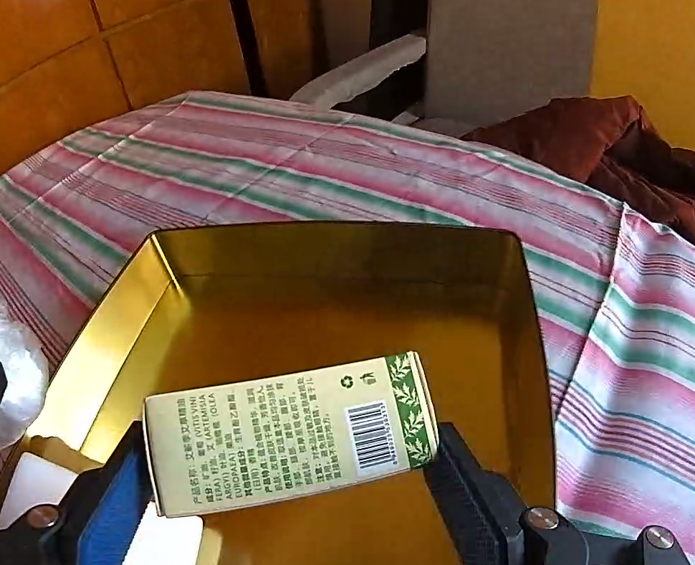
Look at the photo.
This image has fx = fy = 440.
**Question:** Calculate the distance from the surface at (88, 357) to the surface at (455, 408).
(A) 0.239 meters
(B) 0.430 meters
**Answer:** (A)

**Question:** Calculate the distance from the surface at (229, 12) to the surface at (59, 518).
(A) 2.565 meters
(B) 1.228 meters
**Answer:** (B)

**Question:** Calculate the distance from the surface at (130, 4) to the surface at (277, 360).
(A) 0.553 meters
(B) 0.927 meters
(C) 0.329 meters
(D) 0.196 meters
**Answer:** (B)

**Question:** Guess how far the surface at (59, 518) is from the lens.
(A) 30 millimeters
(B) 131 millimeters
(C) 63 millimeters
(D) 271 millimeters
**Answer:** (C)

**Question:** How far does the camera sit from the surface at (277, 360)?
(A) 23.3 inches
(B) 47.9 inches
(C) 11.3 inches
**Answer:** (C)

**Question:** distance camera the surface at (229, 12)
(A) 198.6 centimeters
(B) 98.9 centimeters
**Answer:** (B)

